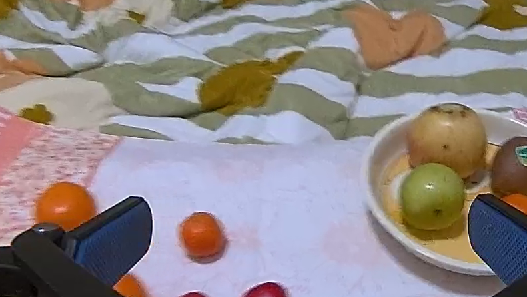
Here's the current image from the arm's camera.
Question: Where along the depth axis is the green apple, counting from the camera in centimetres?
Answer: approximately 37.0 cm

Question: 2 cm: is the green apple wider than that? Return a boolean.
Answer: true

